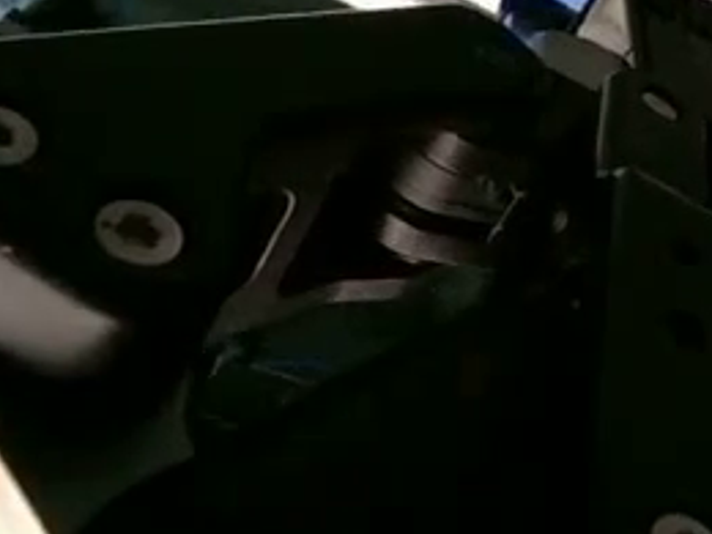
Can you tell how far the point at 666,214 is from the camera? 9.7 centimeters.
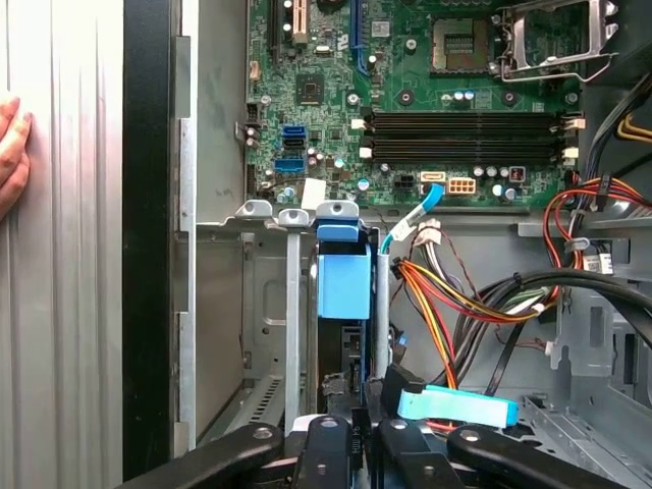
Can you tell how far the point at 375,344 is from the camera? 17.3 centimeters.
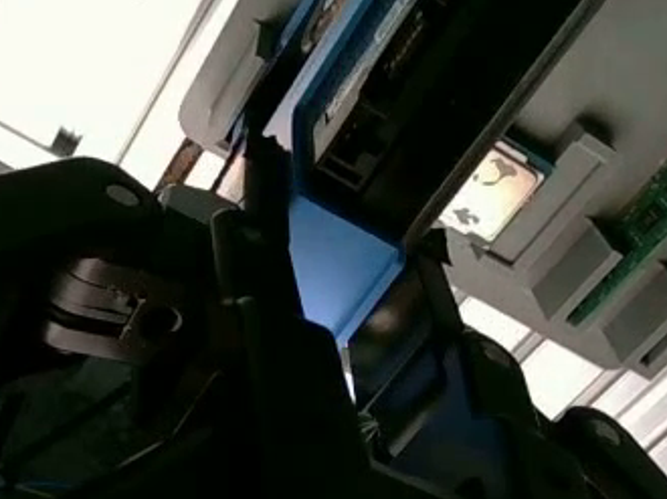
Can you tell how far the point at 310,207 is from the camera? 12.4 centimeters.
